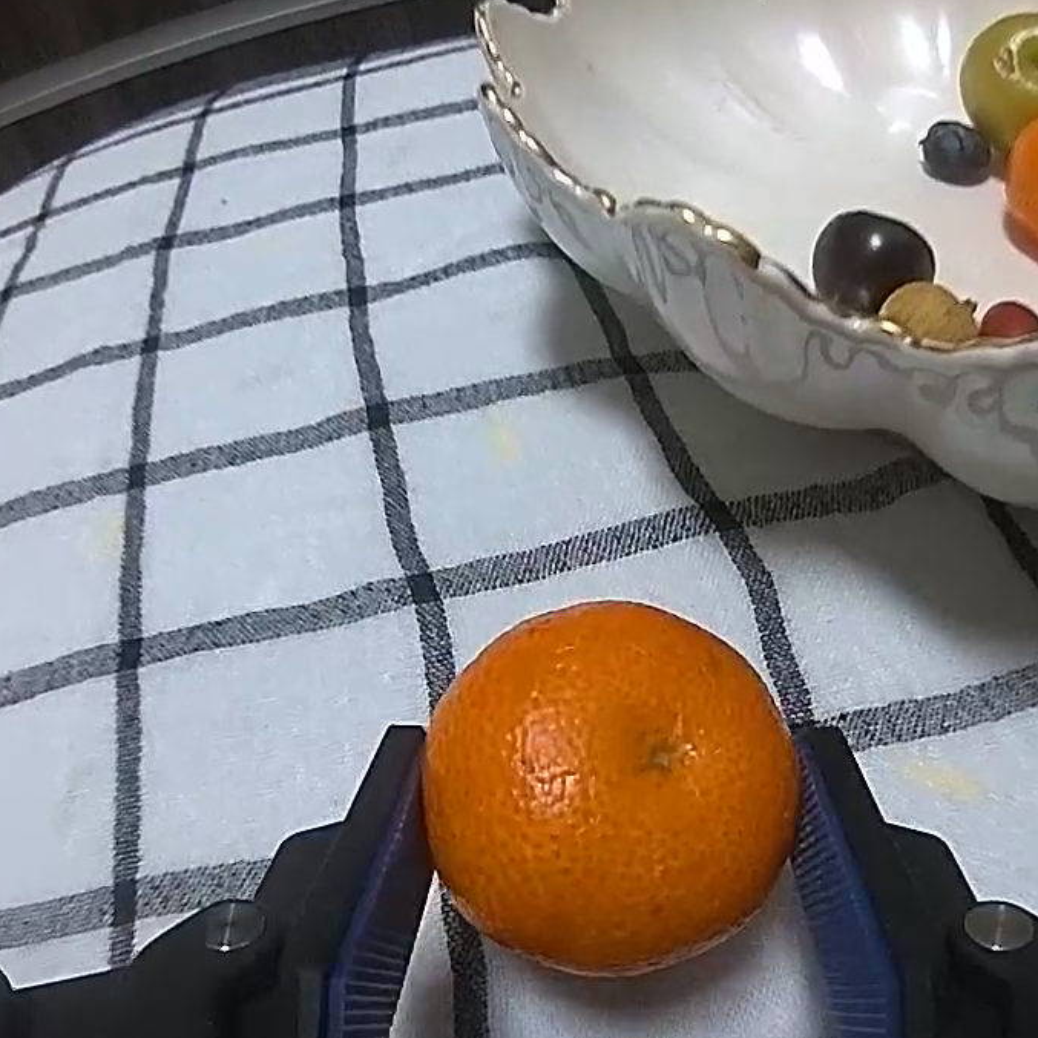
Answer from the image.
1. For this photo, is the checked cloth at column 158, row 494 or the scalloped white bowl at column 745, row 85 closer to the camera? Use a full sentence.
When the checked cloth at column 158, row 494 and the scalloped white bowl at column 745, row 85 are compared by distance to the camera, the closer is the checked cloth.
2. Taking depth into account, what's the distance between the mandarin at column 609, row 756 and the checked cloth at column 158, row 494? I need it in centimeters. Use a full sentence.
Going straight from the mandarin at column 609, row 756 to the checked cloth at column 158, row 494 covers 15.1 cm.
3. open gripper how much for the mandarin at column 609, row 756? I need it in centimeters. Use a full sentence.
Edge to edge, the mandarin at column 609, row 756 spans 4.2 cm.
4. closest to cam between the mandarin at column 609, row 756 and the small brown-green round fruit at column 1026, row 65? Use a full sentence.
Between the small brown-green round fruit at column 1026, row 65 and the mandarin at column 609, row 756, the nearer to the camera turns out to be the mandarin.
